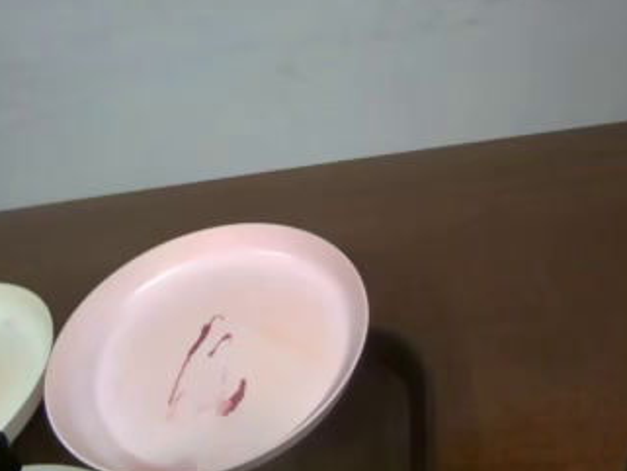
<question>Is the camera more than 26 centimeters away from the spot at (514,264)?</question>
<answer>yep</answer>
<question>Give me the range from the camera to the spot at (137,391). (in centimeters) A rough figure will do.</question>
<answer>36 centimeters</answer>
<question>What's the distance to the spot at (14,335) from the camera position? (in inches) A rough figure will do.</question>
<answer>16 inches</answer>
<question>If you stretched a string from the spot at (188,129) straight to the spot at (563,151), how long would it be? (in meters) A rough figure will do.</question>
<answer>0.35 meters</answer>
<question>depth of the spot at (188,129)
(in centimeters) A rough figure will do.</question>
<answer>63 centimeters</answer>
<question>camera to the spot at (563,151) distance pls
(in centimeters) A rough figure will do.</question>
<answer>57 centimeters</answer>
